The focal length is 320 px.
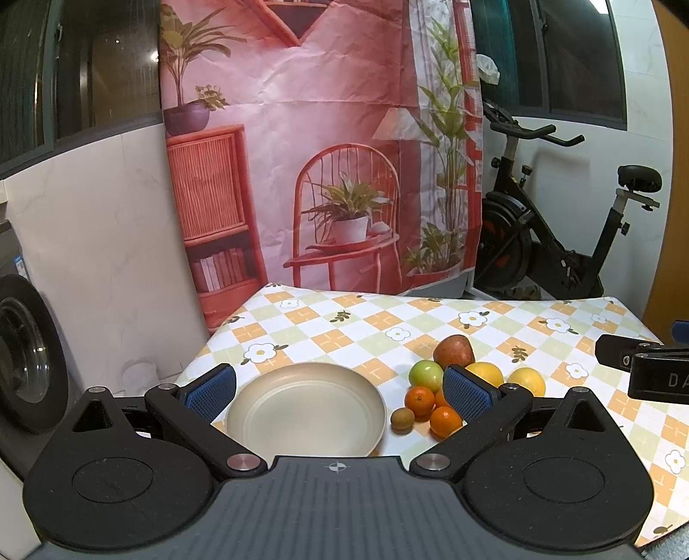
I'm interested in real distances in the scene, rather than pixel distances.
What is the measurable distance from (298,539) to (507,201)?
158.0cm

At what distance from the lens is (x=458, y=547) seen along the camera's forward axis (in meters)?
0.035

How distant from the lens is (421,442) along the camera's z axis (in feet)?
1.127

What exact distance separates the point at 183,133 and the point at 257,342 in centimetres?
58.5

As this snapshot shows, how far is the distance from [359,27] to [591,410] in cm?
116.1

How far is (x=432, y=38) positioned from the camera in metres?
0.931

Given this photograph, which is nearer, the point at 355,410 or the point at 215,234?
the point at 355,410

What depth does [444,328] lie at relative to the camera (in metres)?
0.559

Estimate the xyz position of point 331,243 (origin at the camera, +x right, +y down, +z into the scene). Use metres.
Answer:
(-0.022, -0.153, 1.062)

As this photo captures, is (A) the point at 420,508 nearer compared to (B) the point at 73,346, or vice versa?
(A) the point at 420,508

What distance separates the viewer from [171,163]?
721 millimetres

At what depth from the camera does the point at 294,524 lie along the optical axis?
4.2cm

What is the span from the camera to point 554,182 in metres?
1.303

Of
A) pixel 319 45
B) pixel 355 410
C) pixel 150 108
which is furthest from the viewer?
pixel 150 108

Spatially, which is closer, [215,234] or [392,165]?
[215,234]

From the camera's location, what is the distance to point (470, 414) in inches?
4.29

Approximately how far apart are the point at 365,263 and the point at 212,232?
1.830ft

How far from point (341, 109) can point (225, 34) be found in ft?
1.442

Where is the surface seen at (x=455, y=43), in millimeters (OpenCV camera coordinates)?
(493, -1033, 983)

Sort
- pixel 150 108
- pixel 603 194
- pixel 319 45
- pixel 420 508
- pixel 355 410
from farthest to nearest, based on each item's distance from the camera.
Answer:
1. pixel 603 194
2. pixel 150 108
3. pixel 319 45
4. pixel 355 410
5. pixel 420 508

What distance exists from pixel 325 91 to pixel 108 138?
0.778m

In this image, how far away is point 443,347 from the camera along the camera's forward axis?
1.396 feet

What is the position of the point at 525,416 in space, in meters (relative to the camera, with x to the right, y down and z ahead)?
(0.058, 0.040, 0.081)
